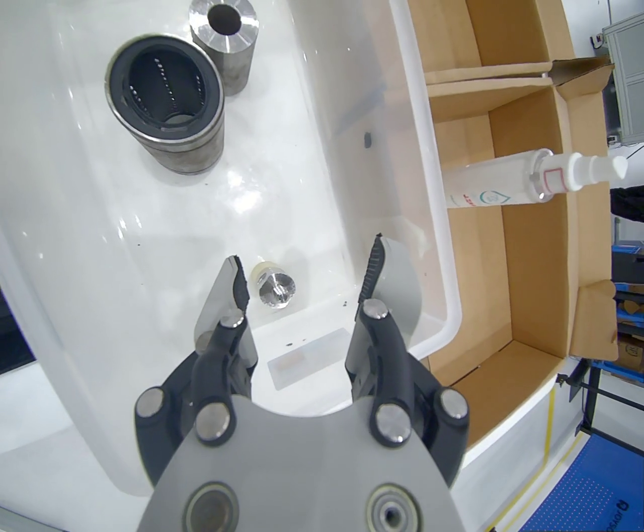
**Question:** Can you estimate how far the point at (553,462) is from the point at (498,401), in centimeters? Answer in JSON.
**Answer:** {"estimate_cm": 385.6}

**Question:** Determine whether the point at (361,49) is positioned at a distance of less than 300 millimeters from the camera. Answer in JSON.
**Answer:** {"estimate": true}

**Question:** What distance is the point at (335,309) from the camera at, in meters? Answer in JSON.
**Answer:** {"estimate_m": 0.222}

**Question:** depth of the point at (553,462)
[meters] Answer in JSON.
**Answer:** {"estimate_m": 2.295}

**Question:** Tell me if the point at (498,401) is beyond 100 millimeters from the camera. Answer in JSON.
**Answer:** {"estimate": true}

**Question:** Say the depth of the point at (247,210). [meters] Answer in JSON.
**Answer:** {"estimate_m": 0.190}

